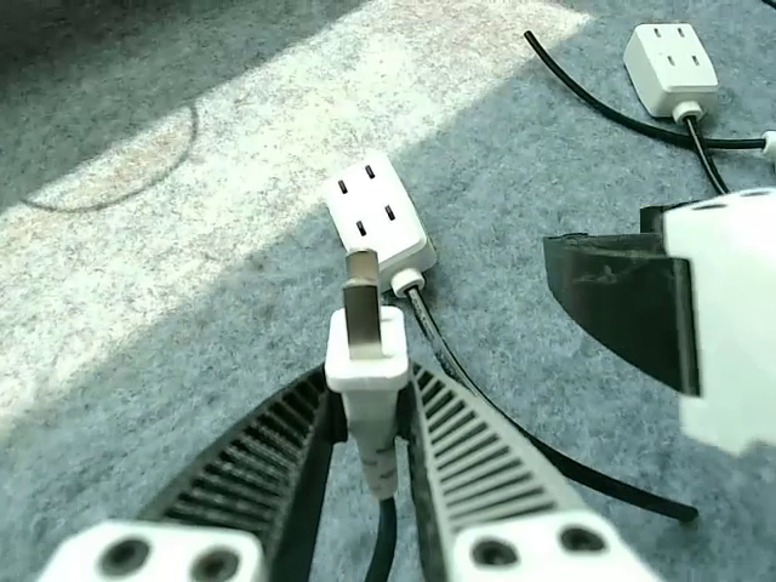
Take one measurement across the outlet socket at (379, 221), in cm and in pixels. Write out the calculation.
Physical span ≈ 3.0 cm
Opposite edges: (340, 241), (412, 205)
Span in pixels = √((412 − 340)² + (241 − 205)²) = 80 px
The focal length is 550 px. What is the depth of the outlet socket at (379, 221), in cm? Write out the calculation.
Depth = focal length × physical span / span in pixels = 550 × 3.0 / 80 = 20.6 cm
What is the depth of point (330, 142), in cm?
25.5
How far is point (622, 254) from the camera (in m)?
0.100
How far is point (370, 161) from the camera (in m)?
0.214
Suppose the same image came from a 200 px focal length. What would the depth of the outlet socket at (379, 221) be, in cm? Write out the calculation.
Depth = focal length × physical span / span in pixels = 200 × 3.0 / 80 = 7.5 cm
